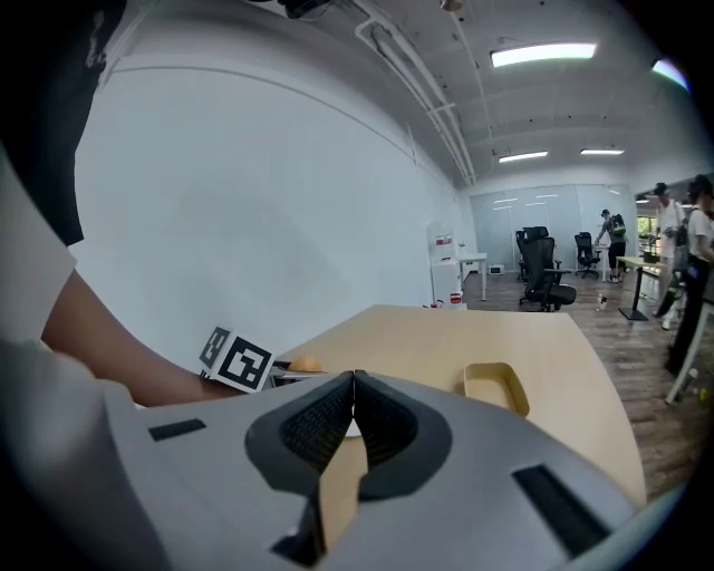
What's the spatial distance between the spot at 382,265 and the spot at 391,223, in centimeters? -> Just about 36.4 centimeters.
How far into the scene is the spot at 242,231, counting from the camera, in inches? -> It's 19.8 inches away.
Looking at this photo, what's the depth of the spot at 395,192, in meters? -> The camera is 1.267 meters from the spot at 395,192.
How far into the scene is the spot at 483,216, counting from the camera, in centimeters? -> About 348.1 centimeters.
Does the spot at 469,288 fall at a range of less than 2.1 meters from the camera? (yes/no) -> No.
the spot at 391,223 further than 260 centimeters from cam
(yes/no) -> No.
